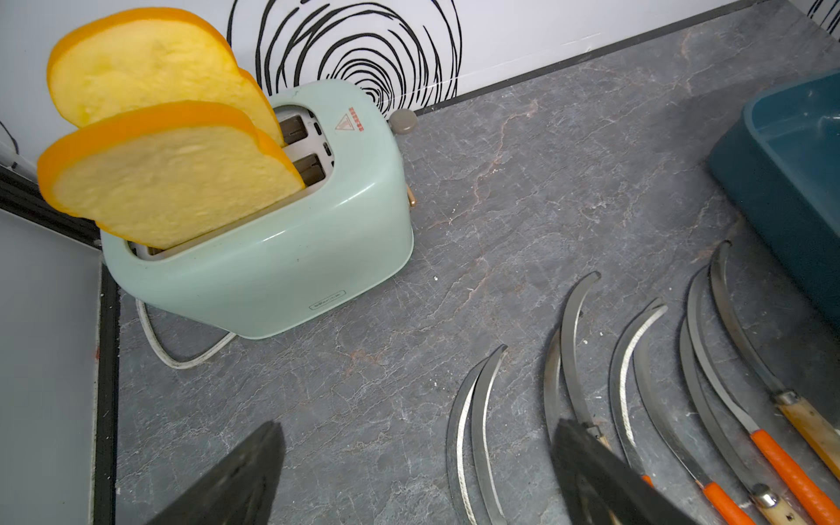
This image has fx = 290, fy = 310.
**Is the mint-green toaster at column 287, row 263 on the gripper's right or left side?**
left

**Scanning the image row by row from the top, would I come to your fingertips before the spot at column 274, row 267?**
no

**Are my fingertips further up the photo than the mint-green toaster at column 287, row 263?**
no

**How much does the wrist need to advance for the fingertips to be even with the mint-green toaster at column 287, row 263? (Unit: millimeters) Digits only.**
137

